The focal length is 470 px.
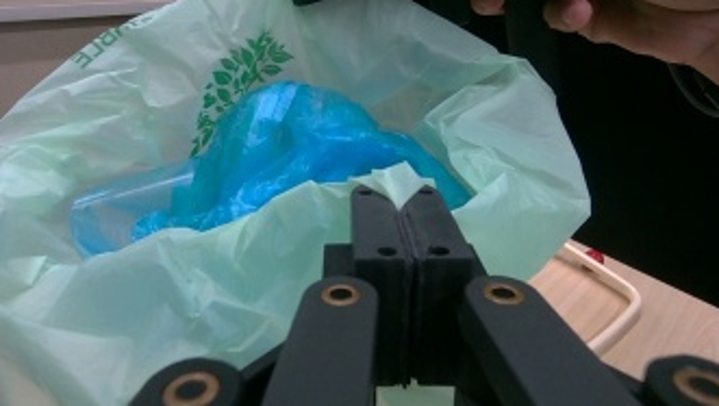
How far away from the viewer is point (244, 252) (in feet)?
0.42

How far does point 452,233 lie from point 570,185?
86 mm

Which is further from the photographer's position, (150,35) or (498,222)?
(150,35)

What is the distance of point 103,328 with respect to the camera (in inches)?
5.15

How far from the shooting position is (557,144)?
165 millimetres

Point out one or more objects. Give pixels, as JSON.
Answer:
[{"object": "green bag", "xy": [111, 292]}]

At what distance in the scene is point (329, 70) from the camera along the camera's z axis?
0.760 ft

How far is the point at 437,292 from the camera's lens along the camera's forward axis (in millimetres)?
81

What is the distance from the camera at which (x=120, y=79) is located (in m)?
0.21

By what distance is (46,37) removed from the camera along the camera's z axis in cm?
138.2

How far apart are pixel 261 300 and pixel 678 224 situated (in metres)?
0.85

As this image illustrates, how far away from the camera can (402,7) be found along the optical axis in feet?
0.71

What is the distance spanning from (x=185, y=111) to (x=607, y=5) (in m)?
0.20

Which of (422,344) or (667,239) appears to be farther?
(667,239)

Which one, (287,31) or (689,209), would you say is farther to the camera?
(689,209)

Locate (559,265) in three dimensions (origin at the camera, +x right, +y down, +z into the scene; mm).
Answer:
(253, 79, 601)

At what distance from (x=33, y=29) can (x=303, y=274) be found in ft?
5.35

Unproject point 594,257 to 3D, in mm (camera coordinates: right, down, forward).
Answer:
(295, 68, 596)
